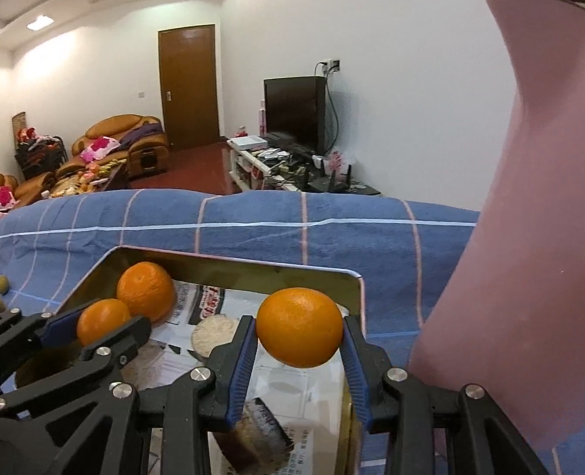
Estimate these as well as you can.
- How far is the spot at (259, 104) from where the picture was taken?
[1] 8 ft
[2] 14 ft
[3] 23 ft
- 1
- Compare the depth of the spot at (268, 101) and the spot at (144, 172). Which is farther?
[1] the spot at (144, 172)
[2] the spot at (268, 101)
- 1
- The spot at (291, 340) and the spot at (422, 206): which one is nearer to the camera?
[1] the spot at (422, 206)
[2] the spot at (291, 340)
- 2
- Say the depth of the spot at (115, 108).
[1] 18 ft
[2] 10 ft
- 2
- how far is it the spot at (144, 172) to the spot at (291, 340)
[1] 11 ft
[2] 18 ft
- 1
